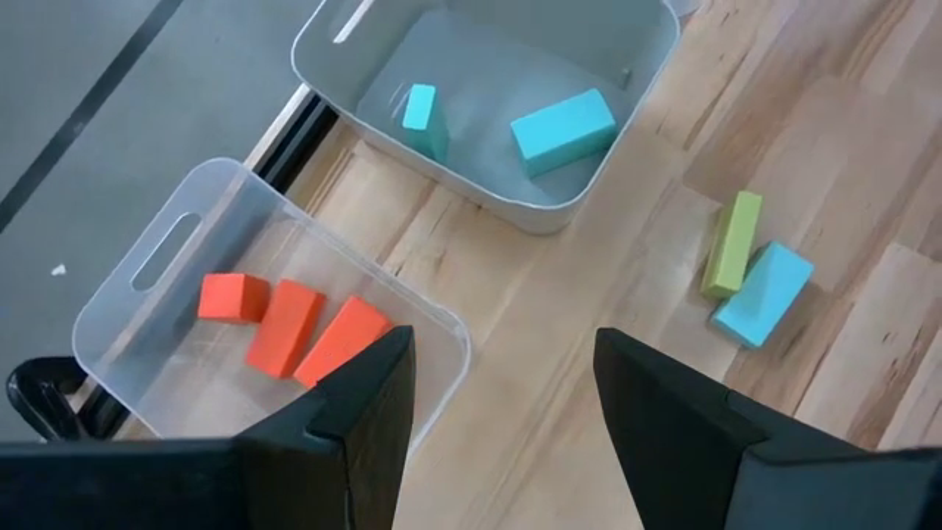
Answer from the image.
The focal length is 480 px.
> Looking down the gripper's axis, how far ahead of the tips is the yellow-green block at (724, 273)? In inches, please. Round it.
approx. 6 inches
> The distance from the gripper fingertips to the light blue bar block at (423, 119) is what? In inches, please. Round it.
approx. 8 inches
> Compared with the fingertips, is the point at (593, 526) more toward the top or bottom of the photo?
bottom
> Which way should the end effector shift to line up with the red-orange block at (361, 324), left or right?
left
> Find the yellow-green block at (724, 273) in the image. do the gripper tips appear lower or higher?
lower
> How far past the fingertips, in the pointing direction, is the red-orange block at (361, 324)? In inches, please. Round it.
approx. 6 inches
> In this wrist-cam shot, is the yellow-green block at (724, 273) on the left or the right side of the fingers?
right
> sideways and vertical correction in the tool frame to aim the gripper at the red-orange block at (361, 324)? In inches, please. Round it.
left: 3 inches and down: 3 inches
